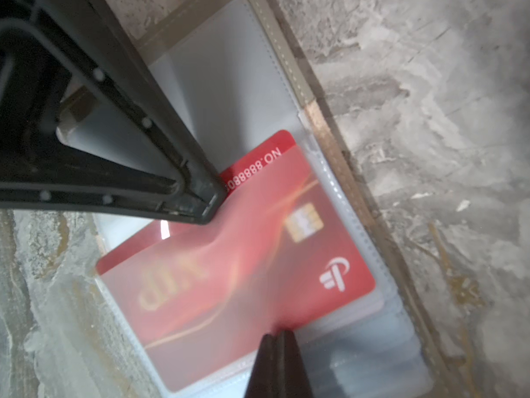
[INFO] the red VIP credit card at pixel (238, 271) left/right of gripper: Left.
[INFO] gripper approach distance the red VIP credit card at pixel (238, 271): 1.5 cm.
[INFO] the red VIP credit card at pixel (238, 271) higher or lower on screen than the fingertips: Higher.
